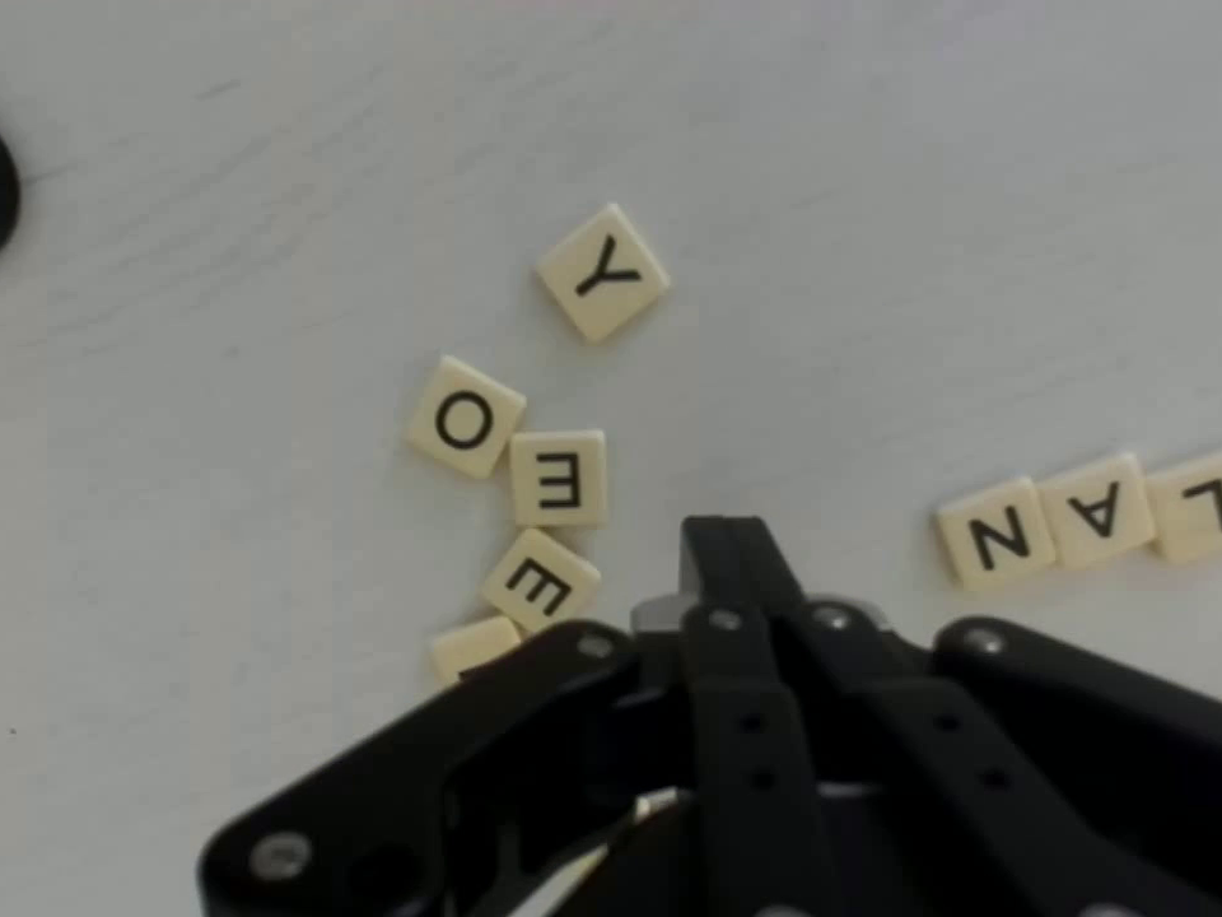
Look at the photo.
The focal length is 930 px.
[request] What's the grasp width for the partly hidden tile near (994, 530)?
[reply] Something like 2 centimetres.
